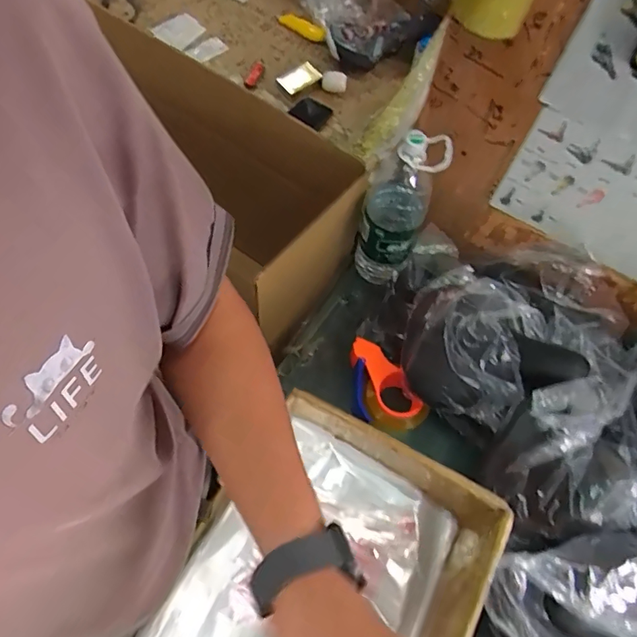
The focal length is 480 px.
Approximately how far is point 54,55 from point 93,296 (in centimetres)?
10.2

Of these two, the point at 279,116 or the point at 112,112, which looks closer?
the point at 112,112

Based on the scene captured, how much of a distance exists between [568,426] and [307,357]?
0.43m

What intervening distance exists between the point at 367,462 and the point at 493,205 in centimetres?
46.9

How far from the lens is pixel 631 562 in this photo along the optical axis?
1.702 feet

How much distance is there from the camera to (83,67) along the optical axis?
0.672ft

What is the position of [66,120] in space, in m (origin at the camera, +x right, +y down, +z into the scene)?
(-0.106, -0.083, 0.202)

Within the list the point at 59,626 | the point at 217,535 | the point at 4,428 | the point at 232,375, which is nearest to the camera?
the point at 4,428

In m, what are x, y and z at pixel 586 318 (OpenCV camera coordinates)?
(0.407, 0.001, 0.732)

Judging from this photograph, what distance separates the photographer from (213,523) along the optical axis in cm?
64.5

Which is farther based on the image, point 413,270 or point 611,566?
point 413,270

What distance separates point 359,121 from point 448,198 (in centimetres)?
26.4

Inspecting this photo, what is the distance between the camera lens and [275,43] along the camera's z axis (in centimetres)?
107.7

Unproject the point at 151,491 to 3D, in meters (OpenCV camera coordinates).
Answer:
(-0.116, 0.120, 0.335)

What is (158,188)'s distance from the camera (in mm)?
267

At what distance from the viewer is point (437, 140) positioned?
68.3 centimetres

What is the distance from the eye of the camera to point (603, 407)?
1.940ft

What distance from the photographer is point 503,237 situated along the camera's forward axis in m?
0.84

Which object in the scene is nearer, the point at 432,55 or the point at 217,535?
the point at 217,535

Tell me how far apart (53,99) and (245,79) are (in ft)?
3.18

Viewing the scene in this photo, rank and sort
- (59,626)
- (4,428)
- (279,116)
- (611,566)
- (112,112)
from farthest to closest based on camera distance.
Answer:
(279,116)
(611,566)
(59,626)
(112,112)
(4,428)

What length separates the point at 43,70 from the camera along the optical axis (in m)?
0.19

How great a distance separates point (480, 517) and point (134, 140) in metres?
0.60
